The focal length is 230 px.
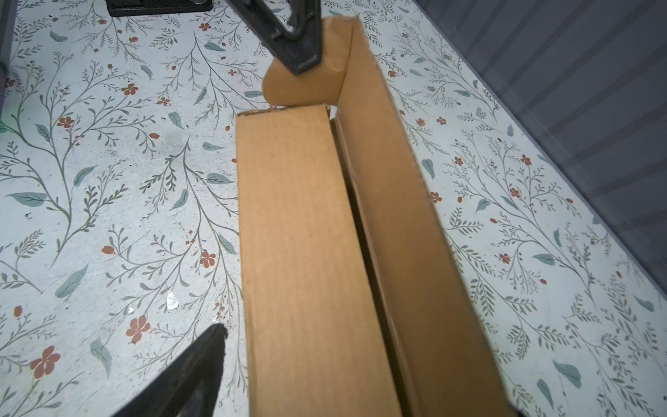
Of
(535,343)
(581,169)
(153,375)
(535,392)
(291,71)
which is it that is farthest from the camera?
(581,169)

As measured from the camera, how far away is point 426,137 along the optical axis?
36.3 centimetres

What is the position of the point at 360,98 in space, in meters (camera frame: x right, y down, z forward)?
(0.017, -0.043, 0.103)

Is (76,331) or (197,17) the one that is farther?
(197,17)

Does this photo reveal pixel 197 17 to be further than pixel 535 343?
Yes

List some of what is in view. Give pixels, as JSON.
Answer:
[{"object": "wide panel", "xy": [306, 252]}]

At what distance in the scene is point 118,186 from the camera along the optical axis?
0.25 metres

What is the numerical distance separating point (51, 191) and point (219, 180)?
0.16 m

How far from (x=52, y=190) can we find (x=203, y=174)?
14.4 centimetres

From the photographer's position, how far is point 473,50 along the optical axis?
1.625 ft

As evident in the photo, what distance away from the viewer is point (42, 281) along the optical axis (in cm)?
20.7

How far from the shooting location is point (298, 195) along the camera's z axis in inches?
3.67

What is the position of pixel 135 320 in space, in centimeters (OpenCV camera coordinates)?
(-16.3, 9.8, 20.7)

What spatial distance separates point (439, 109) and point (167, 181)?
1.356 feet

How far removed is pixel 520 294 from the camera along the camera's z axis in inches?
10.95

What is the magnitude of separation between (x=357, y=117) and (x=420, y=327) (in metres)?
0.08

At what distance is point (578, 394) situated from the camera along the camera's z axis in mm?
242

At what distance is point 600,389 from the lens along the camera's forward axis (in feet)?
0.81
